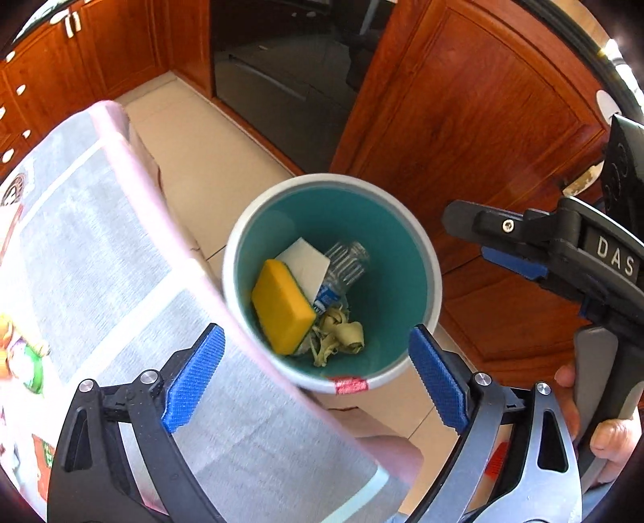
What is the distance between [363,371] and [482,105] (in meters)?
0.374

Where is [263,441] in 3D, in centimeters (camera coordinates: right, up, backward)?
(-3.3, -11.6, -12.6)

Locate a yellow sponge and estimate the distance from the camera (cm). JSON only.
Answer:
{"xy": [281, 308], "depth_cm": 28.7}

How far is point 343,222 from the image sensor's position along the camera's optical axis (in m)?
0.330

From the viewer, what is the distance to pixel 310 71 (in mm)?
398

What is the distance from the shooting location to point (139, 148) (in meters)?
0.345

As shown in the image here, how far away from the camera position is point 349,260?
321 mm

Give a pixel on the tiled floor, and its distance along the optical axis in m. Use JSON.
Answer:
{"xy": [192, 169], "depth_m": 0.730}

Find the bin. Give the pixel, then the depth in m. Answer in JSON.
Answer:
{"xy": [432, 258], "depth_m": 0.265}

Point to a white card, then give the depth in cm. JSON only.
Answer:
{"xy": [303, 264], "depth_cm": 31.9}

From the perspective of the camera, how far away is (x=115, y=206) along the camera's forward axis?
15.7 cm

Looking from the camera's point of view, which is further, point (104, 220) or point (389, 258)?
point (389, 258)

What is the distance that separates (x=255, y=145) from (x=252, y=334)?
79.1 centimetres

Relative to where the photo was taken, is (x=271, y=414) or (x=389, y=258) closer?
(x=271, y=414)

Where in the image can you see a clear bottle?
[346,262]

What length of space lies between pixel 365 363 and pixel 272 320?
12.4 centimetres

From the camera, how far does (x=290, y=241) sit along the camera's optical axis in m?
0.353

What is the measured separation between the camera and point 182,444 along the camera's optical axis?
0.113 m

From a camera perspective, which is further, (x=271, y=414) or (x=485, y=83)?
(x=485, y=83)

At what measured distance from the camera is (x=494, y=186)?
11.63 inches

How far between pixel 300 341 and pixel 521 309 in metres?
0.449

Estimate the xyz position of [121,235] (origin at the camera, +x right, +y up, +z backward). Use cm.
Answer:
(-15.3, 2.1, -15.2)
